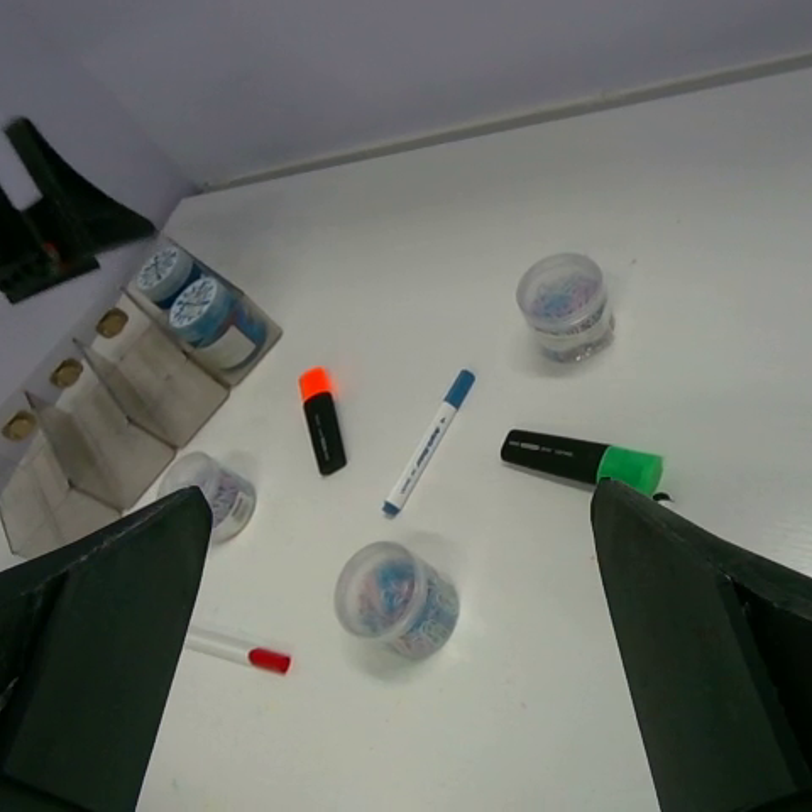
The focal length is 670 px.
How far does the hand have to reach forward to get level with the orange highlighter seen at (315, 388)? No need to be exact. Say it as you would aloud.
Two hundred ninety-eight millimetres.
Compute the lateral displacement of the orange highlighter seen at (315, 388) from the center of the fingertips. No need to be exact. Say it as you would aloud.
Left by eighty-four millimetres.
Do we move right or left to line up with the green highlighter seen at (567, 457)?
Right.
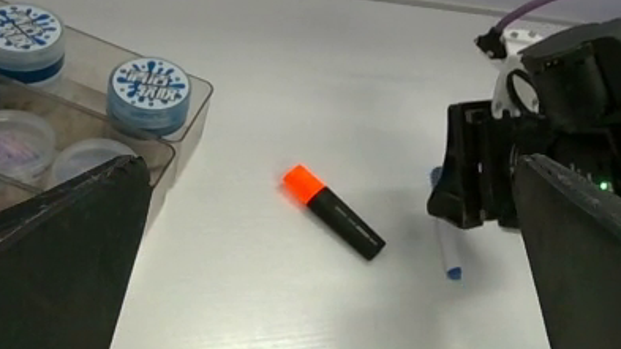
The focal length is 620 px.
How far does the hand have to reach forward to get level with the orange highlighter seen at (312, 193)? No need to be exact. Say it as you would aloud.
One hundred ninety-four millimetres.
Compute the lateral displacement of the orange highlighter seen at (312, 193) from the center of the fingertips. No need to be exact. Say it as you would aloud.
Left by thirty millimetres.
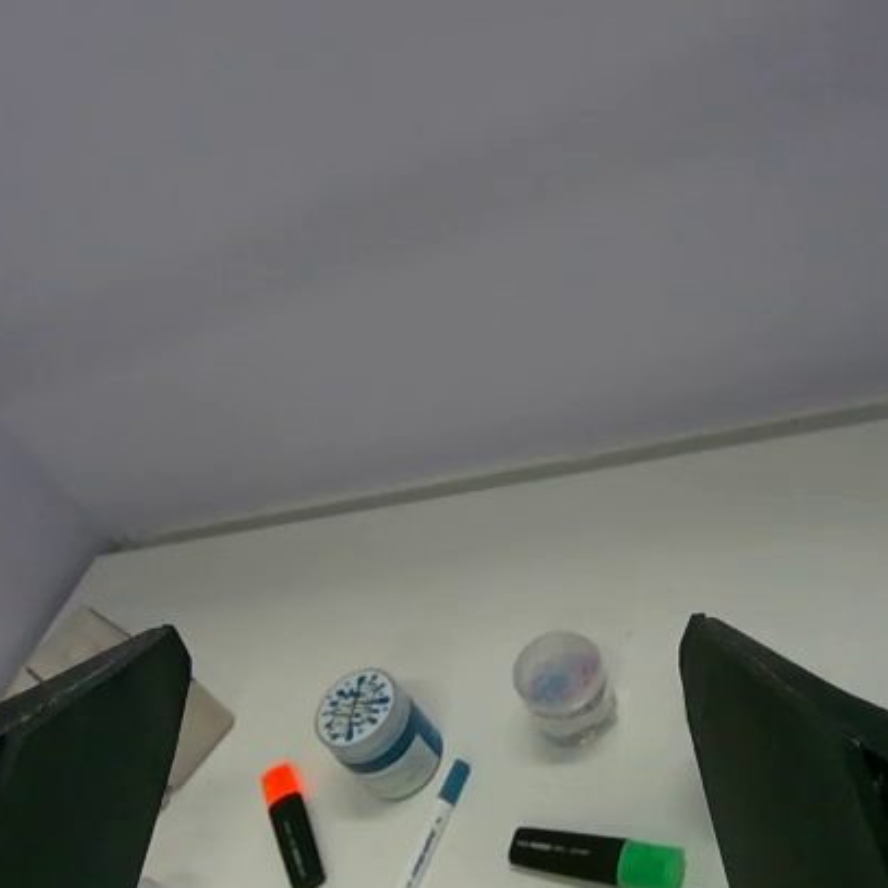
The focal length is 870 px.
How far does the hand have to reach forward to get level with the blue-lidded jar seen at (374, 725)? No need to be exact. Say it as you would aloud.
One hundred eighty millimetres.
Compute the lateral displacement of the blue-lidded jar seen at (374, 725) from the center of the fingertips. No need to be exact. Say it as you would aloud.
Left by fifty-one millimetres.
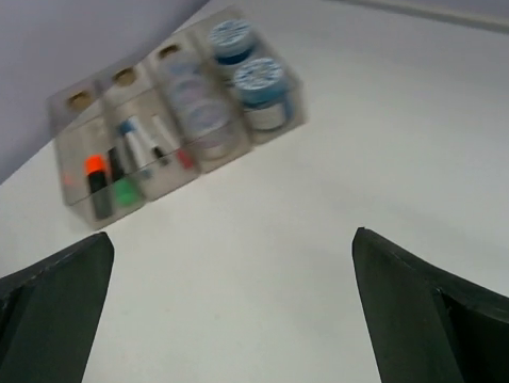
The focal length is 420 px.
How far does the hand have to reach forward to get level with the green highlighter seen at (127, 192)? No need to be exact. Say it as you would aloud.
Two hundred thirty-eight millimetres.
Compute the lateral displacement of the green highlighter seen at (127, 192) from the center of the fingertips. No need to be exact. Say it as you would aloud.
Left by one hundred thirty-five millimetres.
